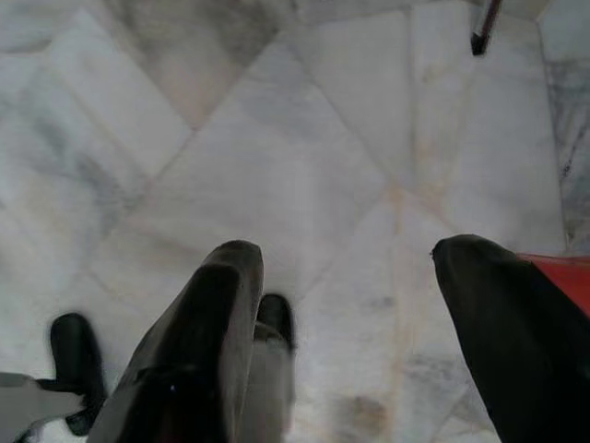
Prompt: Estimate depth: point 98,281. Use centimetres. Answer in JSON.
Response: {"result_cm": 63.9}

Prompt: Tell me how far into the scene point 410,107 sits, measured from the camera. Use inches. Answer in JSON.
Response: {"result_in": 26.4}

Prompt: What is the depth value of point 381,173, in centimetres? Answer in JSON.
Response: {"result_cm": 65.9}

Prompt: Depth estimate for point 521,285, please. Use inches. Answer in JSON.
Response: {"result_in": 2.7}

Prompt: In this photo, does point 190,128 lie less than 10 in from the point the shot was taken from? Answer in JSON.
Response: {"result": false}

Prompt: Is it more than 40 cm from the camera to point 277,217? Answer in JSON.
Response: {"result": true}

